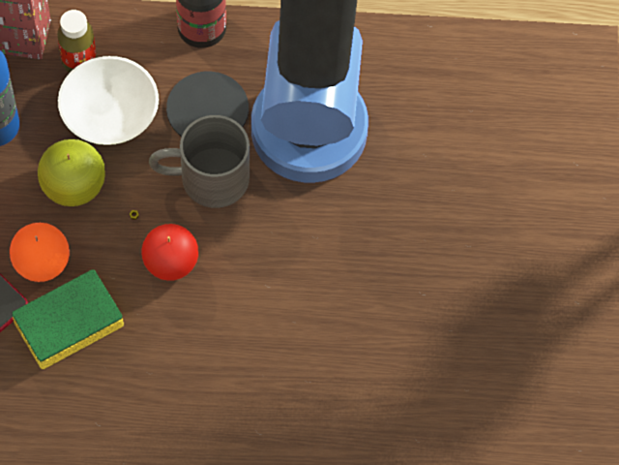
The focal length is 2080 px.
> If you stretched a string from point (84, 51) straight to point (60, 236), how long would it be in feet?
0.8
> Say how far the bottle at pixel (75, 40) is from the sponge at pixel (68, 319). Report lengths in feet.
1.1
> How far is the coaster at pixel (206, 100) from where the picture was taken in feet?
8.1
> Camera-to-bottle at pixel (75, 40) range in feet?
7.9
